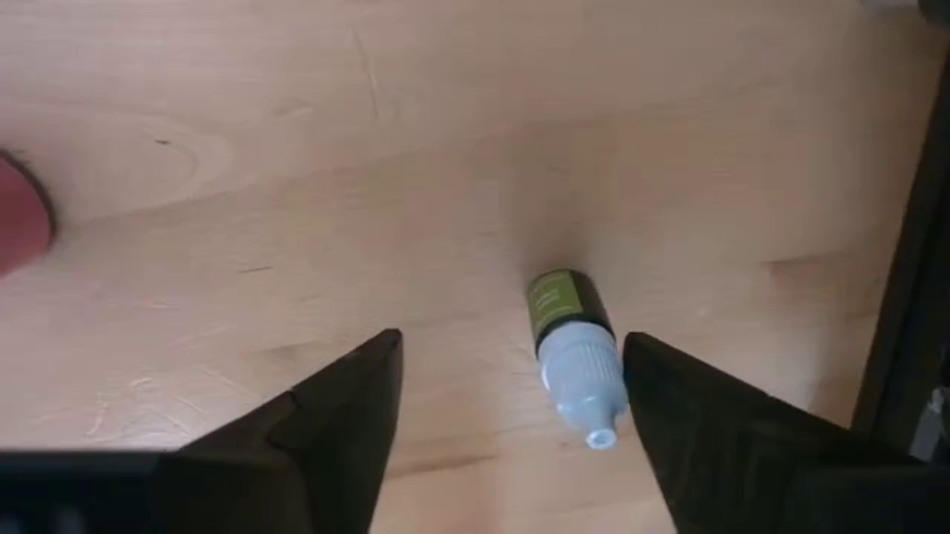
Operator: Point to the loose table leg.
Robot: I can't see the loose table leg here.
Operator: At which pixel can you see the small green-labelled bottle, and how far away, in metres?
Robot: (572, 353), 0.10 m
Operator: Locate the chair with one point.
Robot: I don't see the chair anywhere in the frame.
